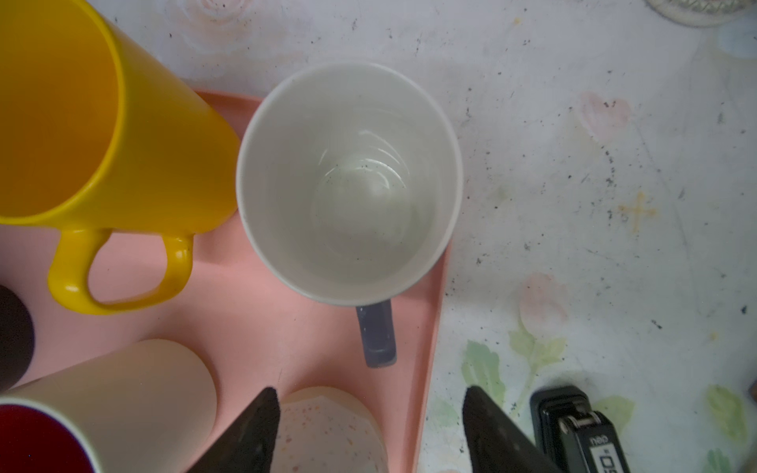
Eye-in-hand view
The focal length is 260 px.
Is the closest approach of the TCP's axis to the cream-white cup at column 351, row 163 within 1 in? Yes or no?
No.
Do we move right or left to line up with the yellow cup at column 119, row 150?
left
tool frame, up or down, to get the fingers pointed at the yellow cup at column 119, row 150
up
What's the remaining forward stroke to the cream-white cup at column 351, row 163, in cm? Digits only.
12.1
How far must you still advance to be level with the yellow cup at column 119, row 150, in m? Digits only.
0.035
